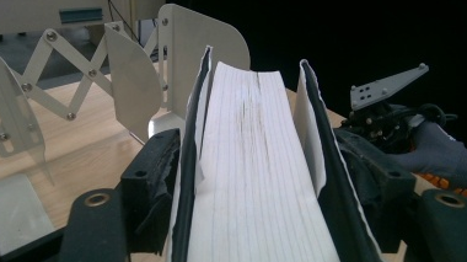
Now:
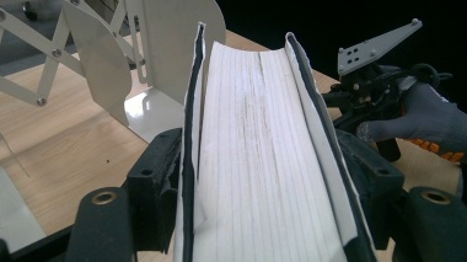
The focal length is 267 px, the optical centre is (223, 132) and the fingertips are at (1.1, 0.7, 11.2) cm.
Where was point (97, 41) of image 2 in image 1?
[129, 65]
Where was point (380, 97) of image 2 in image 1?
[391, 133]
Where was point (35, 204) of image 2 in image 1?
[54, 213]
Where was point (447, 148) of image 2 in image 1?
[457, 184]
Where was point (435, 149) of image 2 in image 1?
[445, 185]
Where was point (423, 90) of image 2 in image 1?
[431, 128]
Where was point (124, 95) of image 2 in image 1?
[150, 115]
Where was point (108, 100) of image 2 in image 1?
[130, 120]
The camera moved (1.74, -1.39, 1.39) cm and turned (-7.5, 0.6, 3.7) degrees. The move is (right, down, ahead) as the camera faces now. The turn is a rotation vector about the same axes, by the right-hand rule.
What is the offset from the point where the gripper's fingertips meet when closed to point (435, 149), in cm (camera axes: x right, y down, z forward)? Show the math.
Match in image 1: (445, 185)
Lens distortion: small
With the camera's turn undone = (445, 185) rotated by (7.5, -0.6, -3.7) degrees = (439, 135)
Parallax in y = 135 − 149 = -14 px
Pixels from centre = 135 − 132 = 3 px
Depth = (focal length × move down − pixels from centre × move ahead) / parallax = (267 × (-1.39) − 3 × 1.39) / (-14) = (-371.13 − 4.17) / (-14) = -375.3 / (-14) = 26.8 cm
Right of the camera ≈ 21.5 cm
Down from the camera ≈ 1.7 cm
From the fingertips = (right, down, depth) − fingertips = (21.5, 1.7, 26.8) − (1.1, 0.7, 11.2) = (20.4, 1.0, 15.6) cm
Between the fingers? no
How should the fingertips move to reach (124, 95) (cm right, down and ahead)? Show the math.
Match in image 1: (150, 115)
Lens distortion: small
With the camera's turn undone = (150, 115) rotated by (7.5, -0.6, -3.7) degrees = (144, 84)
Parallax in x = 144 − 124 = 20 px
Pixels from centre = 144 − 223 = -79 px
Depth = (focal length × move right − pixels from centre × move ahead) / parallax = (267 × 1.74 − (-79) × 1.39) / 20 = (464.58 − (-109.81)) / 20 = 574.39 / 20 = 28.7 cm
Right of the camera = (x − centre x) × depth / focal length = (124 − 223) × 28.7 / 267 = -10.6 cm
Down from the camera = (y − centre y) × depth / focal length = (95 − 132) × 28.7 / 267 = -4.0 cm
From the fingertips = (right, down, depth) − fingertips = (-10.6, -4.0, 28.7) − (1.1, 0.7, 11.2) = (-11.7, -4.7, 17.5) cm
Between the fingers? no
